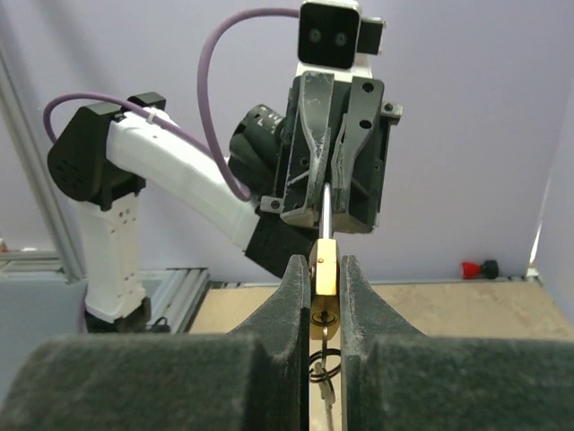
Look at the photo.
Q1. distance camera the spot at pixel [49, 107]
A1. 44.4 cm.

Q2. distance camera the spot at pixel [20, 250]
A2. 101.1 cm.

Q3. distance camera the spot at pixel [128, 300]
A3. 56.0 cm.

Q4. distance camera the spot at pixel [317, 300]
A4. 9.8 cm.

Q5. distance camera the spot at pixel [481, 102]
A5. 69.1 cm.

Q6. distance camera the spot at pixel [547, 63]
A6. 64.6 cm.

